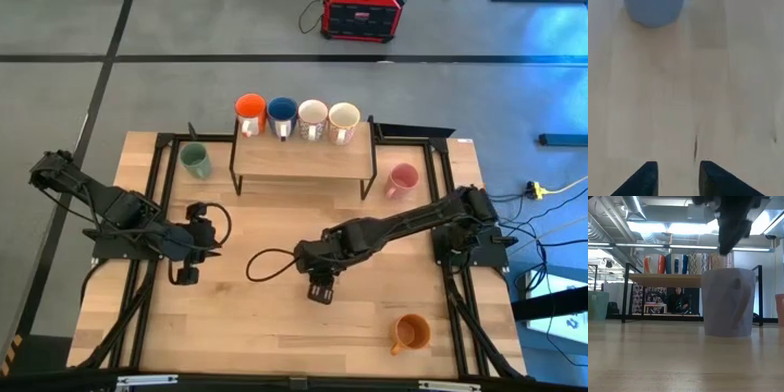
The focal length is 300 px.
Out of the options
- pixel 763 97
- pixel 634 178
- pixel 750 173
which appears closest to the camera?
pixel 634 178

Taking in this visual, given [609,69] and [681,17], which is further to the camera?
[681,17]

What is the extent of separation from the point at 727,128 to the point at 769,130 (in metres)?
0.047

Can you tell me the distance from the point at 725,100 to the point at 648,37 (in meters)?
0.123

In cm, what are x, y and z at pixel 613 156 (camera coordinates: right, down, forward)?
(-7.9, 6.4, 32.1)

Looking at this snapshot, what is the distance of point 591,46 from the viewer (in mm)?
368

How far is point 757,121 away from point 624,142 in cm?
15.2

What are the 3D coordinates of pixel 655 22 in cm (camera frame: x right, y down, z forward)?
(-3.8, -9.3, 37.7)

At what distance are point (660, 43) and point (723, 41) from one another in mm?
78

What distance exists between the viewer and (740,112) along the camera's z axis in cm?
35.6

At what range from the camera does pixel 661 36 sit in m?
0.384

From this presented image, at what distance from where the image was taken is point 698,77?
0.367 metres

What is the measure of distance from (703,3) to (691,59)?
84mm

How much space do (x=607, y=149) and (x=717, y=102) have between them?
0.137 m

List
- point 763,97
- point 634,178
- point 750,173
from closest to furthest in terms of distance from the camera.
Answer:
point 634,178
point 750,173
point 763,97

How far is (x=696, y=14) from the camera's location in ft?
1.314

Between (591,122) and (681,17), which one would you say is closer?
(591,122)

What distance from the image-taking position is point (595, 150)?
0.321 metres

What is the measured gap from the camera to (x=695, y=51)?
0.380 m

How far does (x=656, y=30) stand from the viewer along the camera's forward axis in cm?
38.6

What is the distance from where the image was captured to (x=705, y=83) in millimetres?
366

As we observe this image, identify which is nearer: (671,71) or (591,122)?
(591,122)

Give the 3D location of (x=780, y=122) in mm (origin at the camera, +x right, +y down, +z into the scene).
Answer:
(106, 28, 357)
